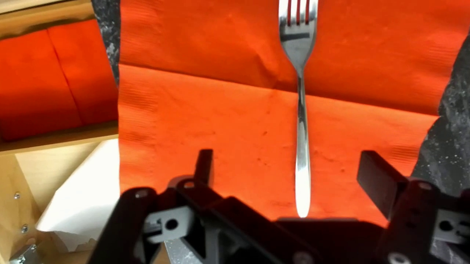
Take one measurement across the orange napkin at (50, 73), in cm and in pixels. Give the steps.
Real size ≈ 12.7 cm
Opposite edges: (42, 30), (62, 128)
Size in pixels = sqrt((62 - 42)^2 + (128 - 30)^2) = 100 px
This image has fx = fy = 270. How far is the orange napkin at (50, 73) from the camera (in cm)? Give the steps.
Depth = focal length * real size / size in pixels = 270 * 12.7 / 100 = 34.3 cm
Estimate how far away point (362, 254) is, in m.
0.081
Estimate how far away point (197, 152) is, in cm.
22.2
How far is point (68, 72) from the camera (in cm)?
34.8
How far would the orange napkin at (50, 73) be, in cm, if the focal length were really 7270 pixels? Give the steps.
Depth = focal length * real size / size in pixels = 7270 * 12.7 / 100 = 923.3 cm
